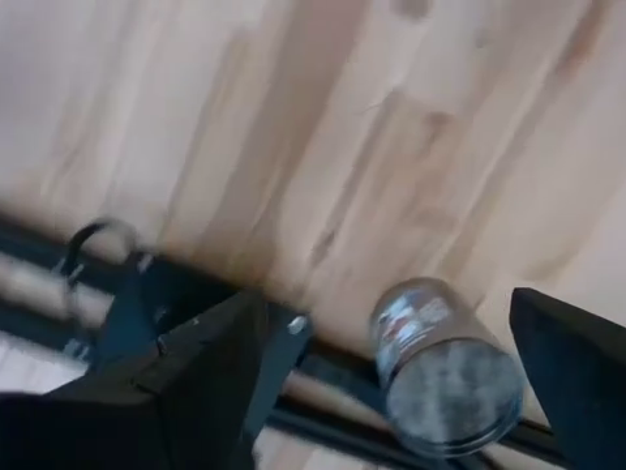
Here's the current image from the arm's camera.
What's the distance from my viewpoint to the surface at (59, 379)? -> It's 12.6 inches away.
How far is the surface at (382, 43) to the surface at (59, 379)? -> Best guess: 12.7 inches.
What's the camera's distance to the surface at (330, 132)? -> I'd say 10.7 inches.
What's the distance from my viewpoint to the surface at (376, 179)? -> 11.0 inches, roughly.
